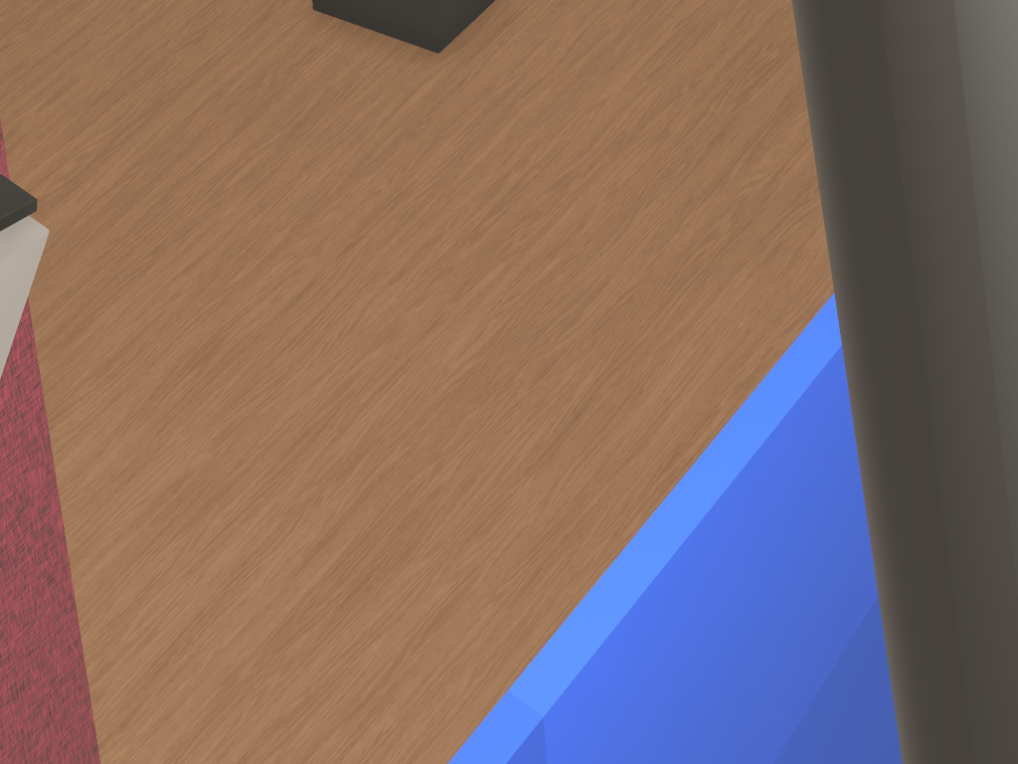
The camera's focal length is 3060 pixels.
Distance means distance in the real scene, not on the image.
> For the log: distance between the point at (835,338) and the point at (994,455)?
621 millimetres.
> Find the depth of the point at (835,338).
1412 millimetres.
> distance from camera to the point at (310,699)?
2654 millimetres.
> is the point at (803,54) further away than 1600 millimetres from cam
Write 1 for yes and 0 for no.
0
